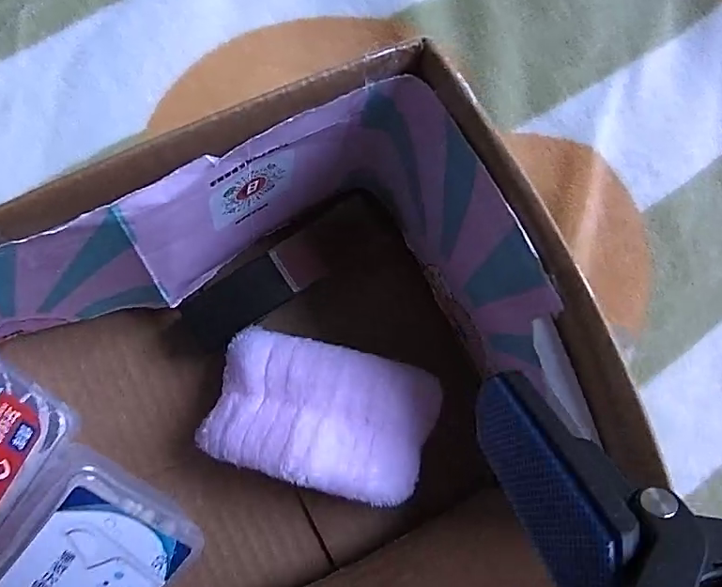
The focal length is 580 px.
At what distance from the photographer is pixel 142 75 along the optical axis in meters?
0.223

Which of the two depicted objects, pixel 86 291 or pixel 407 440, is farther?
pixel 407 440

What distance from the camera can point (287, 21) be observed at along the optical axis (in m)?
0.237

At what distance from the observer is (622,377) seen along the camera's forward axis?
148 mm

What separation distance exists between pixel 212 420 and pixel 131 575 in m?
0.065

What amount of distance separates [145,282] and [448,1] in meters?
0.191

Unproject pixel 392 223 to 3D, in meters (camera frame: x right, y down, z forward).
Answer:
(0.013, -0.028, 0.232)

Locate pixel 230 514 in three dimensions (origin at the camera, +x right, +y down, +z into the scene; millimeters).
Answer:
(-48, 90, 216)

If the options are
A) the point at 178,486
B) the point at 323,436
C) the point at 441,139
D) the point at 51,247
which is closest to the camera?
the point at 51,247

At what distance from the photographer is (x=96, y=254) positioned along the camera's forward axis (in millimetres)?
154

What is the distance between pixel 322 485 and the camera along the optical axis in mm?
190

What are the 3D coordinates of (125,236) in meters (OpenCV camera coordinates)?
(-0.065, -0.015, 0.149)

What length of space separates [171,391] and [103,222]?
0.099m

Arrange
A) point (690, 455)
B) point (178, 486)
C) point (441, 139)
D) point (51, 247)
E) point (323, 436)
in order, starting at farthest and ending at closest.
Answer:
point (690, 455)
point (178, 486)
point (323, 436)
point (441, 139)
point (51, 247)

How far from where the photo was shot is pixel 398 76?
155 mm

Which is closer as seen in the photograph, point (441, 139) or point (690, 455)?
point (441, 139)

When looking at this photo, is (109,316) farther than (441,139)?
Yes

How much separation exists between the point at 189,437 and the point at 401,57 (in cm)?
16.0

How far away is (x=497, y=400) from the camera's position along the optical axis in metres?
0.113

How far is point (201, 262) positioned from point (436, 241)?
0.082 metres

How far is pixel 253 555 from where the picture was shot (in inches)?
8.45

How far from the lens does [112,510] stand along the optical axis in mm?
169

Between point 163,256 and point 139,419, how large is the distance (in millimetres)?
80
